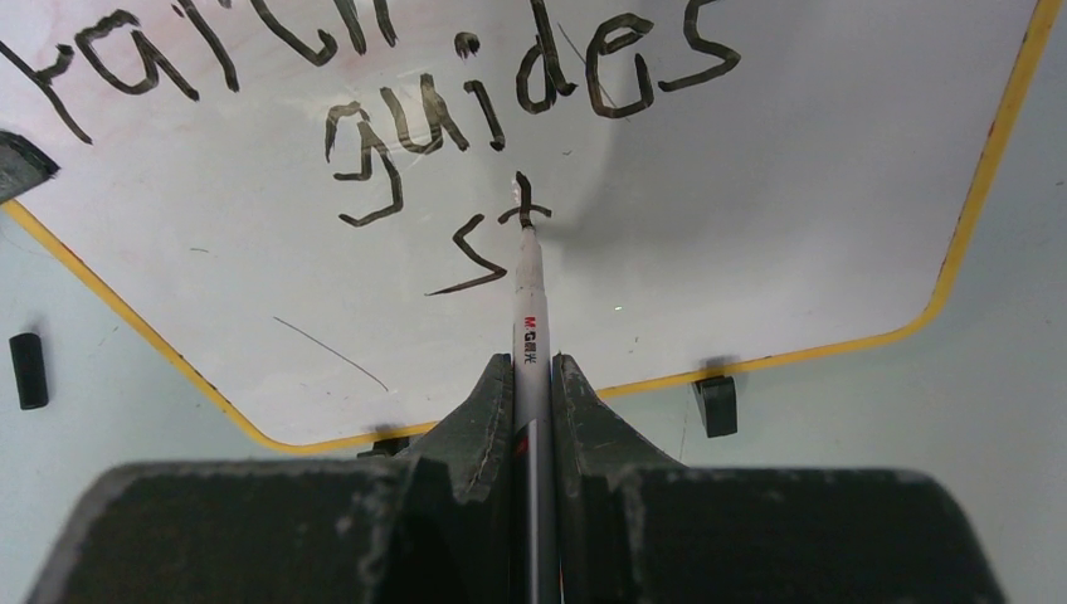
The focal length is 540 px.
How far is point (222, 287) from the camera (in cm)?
18.4
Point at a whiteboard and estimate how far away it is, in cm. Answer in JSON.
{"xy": [742, 139], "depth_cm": 15.6}
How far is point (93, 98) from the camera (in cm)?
13.9
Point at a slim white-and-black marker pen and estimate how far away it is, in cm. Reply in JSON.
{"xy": [535, 477], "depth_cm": 10.2}
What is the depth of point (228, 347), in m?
0.203
